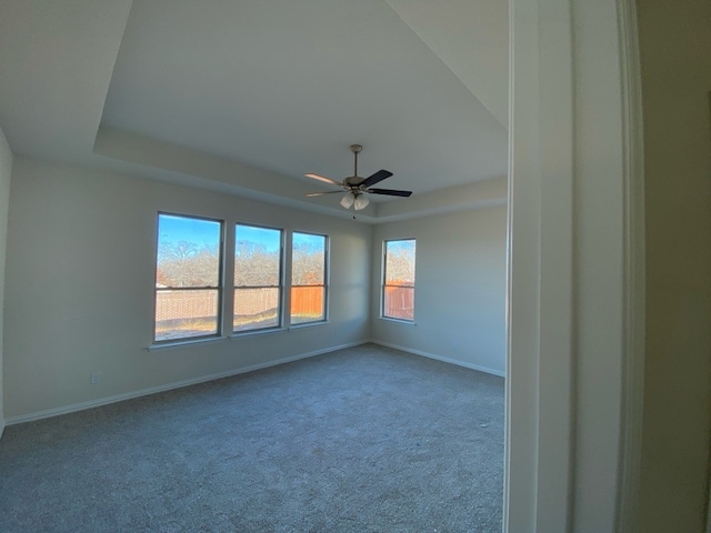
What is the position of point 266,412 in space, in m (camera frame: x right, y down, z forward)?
(-0.97, 1.59, 3.26)

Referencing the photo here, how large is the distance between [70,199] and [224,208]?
162cm

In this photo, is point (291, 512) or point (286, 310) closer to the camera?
point (291, 512)

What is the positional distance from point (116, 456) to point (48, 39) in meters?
2.86

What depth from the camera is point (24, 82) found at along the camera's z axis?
5.91ft

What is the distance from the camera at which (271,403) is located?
3.48m

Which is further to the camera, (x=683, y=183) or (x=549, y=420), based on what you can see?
(x=683, y=183)

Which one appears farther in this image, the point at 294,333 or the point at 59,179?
the point at 294,333

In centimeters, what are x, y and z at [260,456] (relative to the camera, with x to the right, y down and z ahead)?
(-79, 158, 248)

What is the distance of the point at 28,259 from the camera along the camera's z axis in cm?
300

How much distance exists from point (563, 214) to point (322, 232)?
532cm

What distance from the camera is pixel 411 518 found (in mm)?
1894

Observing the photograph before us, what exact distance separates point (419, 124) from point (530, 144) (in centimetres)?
260

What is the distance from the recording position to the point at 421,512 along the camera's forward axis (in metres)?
1.94

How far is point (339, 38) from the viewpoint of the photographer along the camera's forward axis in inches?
70.4

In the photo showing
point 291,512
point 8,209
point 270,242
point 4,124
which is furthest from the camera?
point 270,242

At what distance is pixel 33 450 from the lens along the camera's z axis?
248 centimetres

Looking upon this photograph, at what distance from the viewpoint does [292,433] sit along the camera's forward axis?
9.36ft

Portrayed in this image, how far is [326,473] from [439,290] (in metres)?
3.79

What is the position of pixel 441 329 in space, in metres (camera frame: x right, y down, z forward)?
(1.55, 1.13, 5.39)

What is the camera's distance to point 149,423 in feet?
9.70

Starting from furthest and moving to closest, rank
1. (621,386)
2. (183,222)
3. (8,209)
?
(183,222) > (8,209) > (621,386)

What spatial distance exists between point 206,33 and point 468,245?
4.43 m
